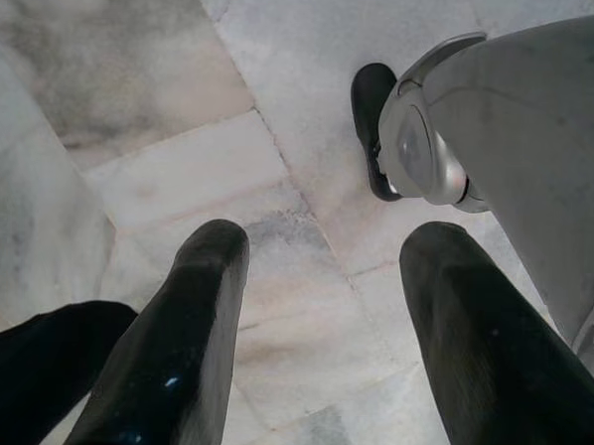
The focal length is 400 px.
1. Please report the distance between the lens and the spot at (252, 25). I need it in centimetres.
54
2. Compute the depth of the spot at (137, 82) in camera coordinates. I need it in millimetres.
562
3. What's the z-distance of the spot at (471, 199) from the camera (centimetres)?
25
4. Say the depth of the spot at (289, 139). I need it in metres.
0.57
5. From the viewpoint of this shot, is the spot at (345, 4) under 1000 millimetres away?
Yes
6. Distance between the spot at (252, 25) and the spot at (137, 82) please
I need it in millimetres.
181
